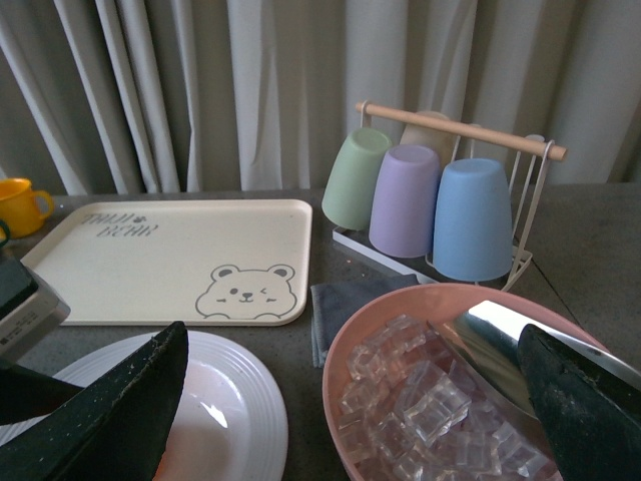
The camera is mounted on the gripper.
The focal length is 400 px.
From the camera's viewpoint, the farther of point column 189, row 166 and point column 79, row 52 is point column 189, row 166.
From the camera's viewpoint, the farther of point column 78, row 276 and point column 408, row 367 is point column 78, row 276.
From the camera's viewpoint, the farther of point column 538, row 28 and point column 285, row 185 is point column 285, row 185.
The distance between the camera and point column 180, row 269 comes out to 51.1 cm.
